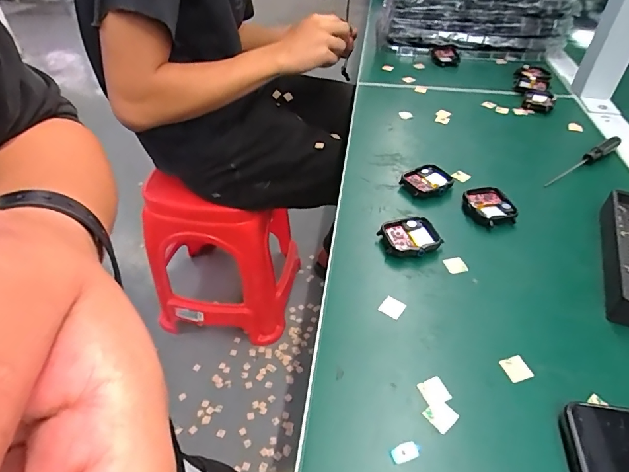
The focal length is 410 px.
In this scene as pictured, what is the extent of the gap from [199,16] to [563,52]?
1.904 feet

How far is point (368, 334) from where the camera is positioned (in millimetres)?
274

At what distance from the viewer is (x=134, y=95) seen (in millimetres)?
593

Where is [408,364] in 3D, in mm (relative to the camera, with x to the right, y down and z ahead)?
(60, 82, 258)

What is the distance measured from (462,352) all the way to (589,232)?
176 millimetres

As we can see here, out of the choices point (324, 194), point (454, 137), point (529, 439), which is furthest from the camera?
point (324, 194)

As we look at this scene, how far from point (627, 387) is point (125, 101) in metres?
0.65

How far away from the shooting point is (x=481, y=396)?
242 mm

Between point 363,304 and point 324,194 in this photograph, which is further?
point 324,194

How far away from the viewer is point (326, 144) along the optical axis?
808 millimetres

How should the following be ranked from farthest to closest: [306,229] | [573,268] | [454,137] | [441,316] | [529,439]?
[306,229]
[454,137]
[573,268]
[441,316]
[529,439]

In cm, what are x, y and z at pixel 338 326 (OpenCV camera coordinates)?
(1.7, 6.2, 27.9)

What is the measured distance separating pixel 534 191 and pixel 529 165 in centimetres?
5.2

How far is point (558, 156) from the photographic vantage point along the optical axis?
433mm

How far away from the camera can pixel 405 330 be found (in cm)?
27.7

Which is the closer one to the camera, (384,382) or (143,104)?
(384,382)

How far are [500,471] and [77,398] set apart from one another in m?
0.21

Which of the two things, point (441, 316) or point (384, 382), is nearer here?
point (384, 382)

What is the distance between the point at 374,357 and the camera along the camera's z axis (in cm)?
26.2

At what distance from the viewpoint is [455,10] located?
0.63m

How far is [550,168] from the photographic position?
41.8 cm

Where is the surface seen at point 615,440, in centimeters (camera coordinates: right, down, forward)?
(16.0, 10.8, 21.1)

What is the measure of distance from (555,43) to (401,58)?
243 millimetres
